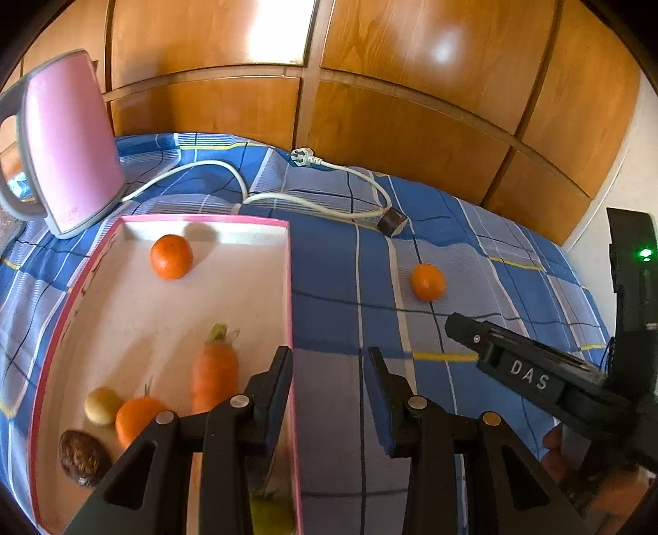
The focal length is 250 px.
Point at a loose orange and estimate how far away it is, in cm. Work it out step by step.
Position in the image: (428, 281)
Endpoints: (418, 263), (437, 300)
Span in the image = √((437 − 418)² + (300 − 263)²) = 42 px
Real span ≈ 4.0 cm
Depth = focal length × real span ÷ span in the image = 250 × 4.0 ÷ 42 = 23.8 cm
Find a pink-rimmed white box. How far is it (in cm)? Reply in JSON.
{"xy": [285, 288], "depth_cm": 18.8}
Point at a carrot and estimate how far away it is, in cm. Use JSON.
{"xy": [215, 371], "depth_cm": 13.0}
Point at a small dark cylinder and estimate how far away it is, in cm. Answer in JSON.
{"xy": [392, 222], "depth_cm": 27.6}
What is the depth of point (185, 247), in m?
0.183
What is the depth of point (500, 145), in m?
0.331
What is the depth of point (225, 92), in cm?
28.3
